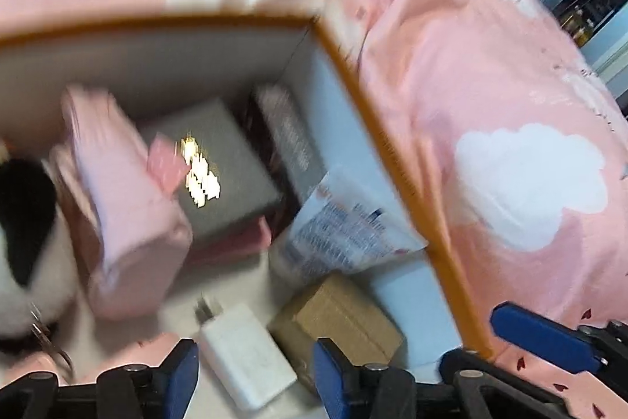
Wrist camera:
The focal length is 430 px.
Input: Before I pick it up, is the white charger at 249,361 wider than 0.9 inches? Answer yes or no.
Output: yes
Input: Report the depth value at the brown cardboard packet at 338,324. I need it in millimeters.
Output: 231
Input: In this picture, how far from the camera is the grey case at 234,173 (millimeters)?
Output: 240
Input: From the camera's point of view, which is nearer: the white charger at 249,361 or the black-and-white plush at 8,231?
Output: black-and-white plush
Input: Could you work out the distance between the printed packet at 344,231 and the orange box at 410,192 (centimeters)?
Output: 4.0
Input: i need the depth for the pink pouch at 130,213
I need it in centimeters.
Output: 17.0
